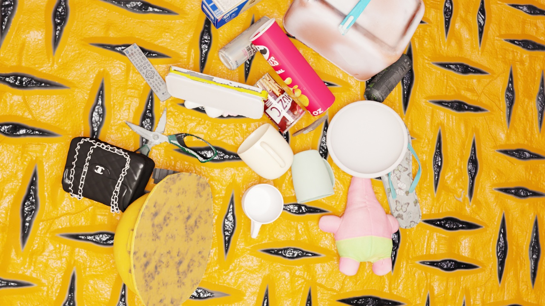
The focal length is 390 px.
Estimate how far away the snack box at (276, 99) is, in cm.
86.0
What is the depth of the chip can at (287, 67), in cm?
84.6
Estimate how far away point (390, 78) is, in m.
0.90
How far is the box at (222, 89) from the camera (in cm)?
79.7
